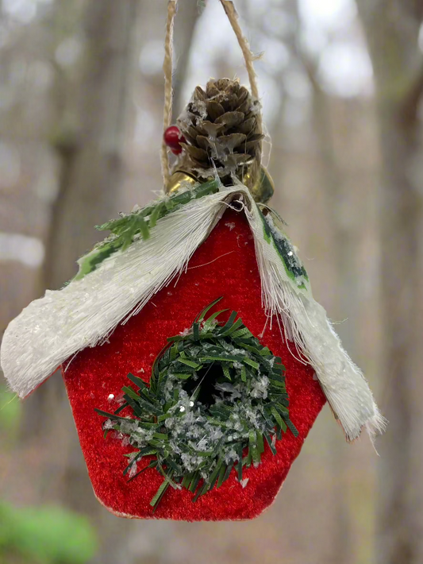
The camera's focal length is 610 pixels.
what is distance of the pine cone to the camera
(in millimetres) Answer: 148 mm
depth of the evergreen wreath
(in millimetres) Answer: 145 mm
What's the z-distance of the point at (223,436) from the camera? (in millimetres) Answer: 138 mm
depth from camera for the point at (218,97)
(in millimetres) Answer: 148 mm
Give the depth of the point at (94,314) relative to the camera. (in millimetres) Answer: 135 mm
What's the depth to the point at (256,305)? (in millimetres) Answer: 144 mm
